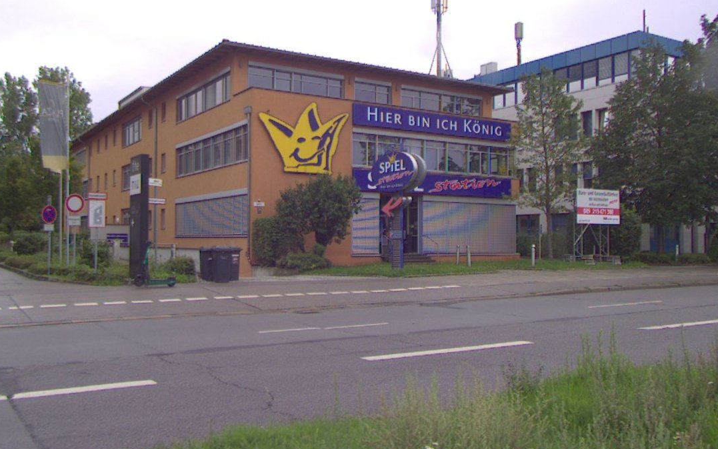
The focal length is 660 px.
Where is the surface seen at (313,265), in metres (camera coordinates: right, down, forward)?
(-1.86, 1.56, 25.86)

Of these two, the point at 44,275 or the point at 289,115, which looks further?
the point at 289,115

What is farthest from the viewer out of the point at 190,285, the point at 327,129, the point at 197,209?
the point at 197,209

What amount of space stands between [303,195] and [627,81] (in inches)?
829

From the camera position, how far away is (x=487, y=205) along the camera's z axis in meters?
38.2

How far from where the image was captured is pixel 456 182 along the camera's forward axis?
3644cm

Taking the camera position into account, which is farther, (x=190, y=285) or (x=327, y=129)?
(x=327, y=129)

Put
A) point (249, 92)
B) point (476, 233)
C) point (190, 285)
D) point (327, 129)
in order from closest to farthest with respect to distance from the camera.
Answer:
point (190, 285) → point (249, 92) → point (327, 129) → point (476, 233)

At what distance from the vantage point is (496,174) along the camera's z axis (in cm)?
3827

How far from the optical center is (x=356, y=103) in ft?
107

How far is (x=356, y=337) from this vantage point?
33.8 feet

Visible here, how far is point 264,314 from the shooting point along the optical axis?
13.6 meters

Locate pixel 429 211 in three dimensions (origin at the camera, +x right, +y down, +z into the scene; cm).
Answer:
(371, -66, 3575)

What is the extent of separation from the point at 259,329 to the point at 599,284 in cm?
1449

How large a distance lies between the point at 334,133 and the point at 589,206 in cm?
1217

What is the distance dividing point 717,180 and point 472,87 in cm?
1391

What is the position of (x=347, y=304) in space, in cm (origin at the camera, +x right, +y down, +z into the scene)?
(-30, 186, 1599)

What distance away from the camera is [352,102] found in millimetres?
32500

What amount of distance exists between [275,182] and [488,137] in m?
14.1

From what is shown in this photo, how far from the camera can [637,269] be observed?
1097 inches

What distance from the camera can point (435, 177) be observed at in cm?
3551

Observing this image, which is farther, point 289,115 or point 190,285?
point 289,115

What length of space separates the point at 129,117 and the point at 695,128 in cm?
3526
